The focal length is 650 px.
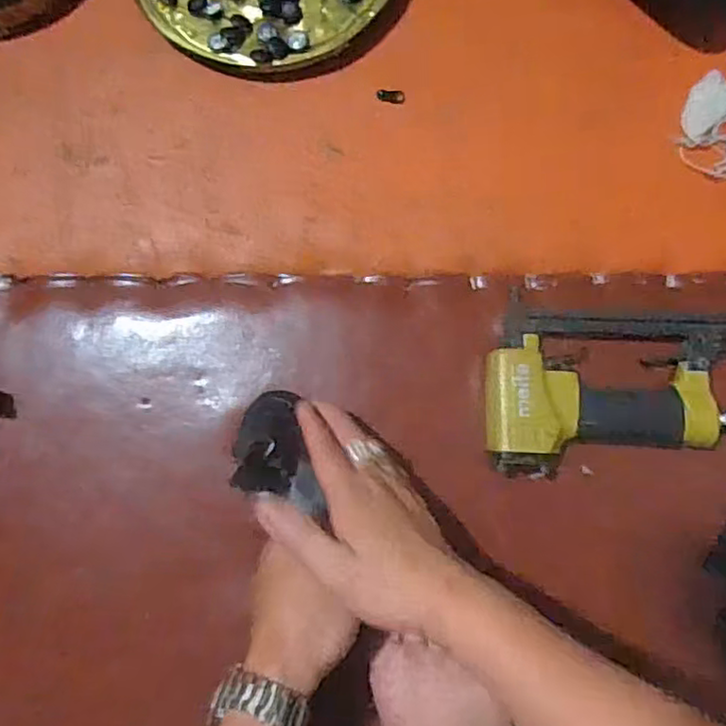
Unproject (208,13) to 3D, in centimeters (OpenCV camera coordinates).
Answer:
(-14.0, -31.6, 54.3)

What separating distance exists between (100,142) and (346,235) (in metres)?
0.232

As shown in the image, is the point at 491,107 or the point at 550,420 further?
the point at 491,107

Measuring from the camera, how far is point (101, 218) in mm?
536

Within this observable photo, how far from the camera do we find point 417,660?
503 mm

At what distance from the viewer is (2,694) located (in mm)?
529

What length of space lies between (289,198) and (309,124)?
0.068m

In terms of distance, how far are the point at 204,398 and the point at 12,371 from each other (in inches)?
6.43

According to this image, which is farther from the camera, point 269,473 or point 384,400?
point 384,400

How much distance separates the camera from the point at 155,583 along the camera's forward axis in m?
0.544

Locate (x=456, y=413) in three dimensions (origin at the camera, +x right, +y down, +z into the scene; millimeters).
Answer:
(77, 40, 567)

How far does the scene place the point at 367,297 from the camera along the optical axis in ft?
1.831

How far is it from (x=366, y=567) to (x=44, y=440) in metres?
0.299

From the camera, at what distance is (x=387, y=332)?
56.1cm

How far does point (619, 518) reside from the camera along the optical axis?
53.7cm

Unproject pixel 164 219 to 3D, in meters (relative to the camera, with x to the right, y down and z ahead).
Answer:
(-0.173, -0.126, 0.539)

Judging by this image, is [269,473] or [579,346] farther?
[579,346]

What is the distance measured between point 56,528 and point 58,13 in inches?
17.71

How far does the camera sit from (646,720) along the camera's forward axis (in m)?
0.330

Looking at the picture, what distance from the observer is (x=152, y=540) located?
1.784 feet

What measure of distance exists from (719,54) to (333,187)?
1.142 feet
